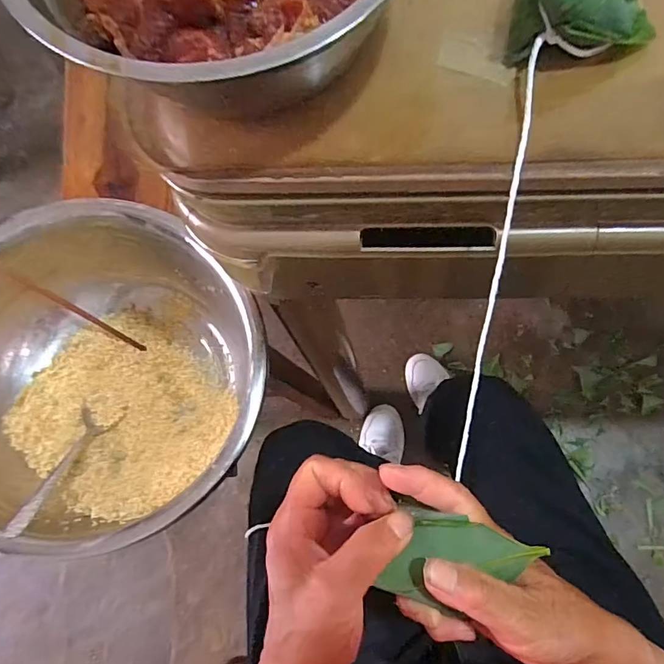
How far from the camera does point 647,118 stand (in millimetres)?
273

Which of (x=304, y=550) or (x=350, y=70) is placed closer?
(x=304, y=550)

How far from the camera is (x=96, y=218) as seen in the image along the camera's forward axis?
1.715ft

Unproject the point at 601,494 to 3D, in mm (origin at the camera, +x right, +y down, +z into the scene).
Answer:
(538, 324, 851)

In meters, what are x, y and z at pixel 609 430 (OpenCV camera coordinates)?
(0.574, 0.205, 0.904)

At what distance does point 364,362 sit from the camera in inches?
41.42

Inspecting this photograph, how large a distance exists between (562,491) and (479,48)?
1.227ft

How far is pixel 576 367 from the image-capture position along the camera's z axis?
3.127 ft

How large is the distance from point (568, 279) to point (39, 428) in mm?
965

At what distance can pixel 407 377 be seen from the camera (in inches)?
39.48

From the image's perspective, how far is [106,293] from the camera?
0.588 metres

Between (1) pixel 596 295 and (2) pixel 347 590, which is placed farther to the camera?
(1) pixel 596 295

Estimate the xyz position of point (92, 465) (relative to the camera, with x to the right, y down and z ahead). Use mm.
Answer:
(-248, 150, 539)

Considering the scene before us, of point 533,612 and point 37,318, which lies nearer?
point 533,612

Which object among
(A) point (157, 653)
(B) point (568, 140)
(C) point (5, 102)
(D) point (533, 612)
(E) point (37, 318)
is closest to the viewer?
(D) point (533, 612)

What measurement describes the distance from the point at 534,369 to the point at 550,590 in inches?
32.88

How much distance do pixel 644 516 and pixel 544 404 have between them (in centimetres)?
29.2

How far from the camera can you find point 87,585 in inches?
39.38

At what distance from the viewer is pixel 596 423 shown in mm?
910

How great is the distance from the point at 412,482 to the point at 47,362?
1.654 ft

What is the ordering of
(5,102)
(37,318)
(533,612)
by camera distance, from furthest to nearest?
1. (5,102)
2. (37,318)
3. (533,612)

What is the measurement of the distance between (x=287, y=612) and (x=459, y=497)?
103mm

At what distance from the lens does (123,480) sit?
0.522 metres
